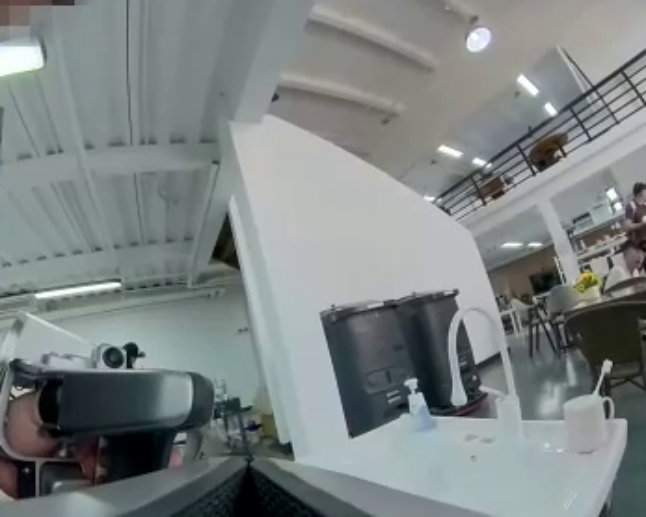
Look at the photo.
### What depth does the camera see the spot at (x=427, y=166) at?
Around 7.060 meters

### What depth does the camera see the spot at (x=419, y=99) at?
Around 6.466 meters

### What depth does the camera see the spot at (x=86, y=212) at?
Around 2.148 meters

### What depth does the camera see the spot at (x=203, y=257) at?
Around 3.472 meters

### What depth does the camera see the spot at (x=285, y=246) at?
Around 1.558 meters

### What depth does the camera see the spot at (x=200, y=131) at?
Around 2.006 meters

